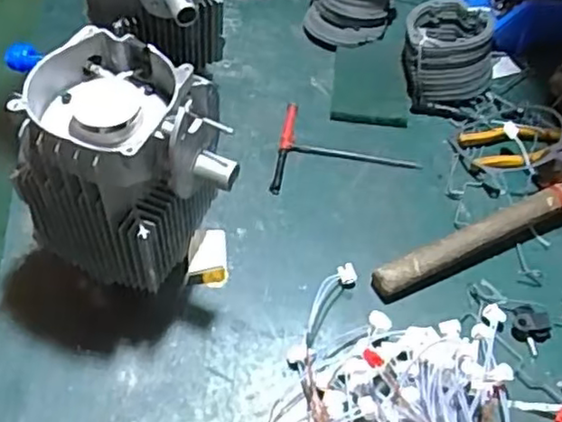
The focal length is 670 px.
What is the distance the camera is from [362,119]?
773 millimetres

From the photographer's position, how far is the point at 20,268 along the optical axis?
0.634 m

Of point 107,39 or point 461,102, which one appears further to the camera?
point 461,102

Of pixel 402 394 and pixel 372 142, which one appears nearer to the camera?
pixel 402 394

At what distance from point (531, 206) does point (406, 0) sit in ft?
1.297

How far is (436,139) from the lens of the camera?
2.465 feet

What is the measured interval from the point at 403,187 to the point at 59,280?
0.359 metres

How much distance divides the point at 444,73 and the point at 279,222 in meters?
0.268

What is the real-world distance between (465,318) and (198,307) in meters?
0.245

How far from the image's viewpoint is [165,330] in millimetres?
598

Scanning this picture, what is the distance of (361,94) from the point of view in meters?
0.792

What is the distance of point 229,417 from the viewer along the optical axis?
0.552 meters

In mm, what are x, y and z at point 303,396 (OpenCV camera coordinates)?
(19, 154, 559)

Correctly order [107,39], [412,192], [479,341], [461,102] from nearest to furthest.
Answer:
1. [107,39]
2. [479,341]
3. [412,192]
4. [461,102]

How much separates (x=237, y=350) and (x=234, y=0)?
1.713 ft

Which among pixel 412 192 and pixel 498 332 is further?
pixel 412 192

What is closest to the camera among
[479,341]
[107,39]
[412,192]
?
[107,39]

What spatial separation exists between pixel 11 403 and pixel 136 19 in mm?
380

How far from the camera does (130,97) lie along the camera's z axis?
0.525 m

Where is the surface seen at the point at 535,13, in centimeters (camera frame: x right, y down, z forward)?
(32.7, -25.5, 84.5)

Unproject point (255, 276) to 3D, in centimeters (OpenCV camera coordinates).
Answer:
(-2.4, 6.2, 63.7)

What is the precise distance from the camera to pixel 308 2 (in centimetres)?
91.2

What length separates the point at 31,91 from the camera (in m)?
0.512
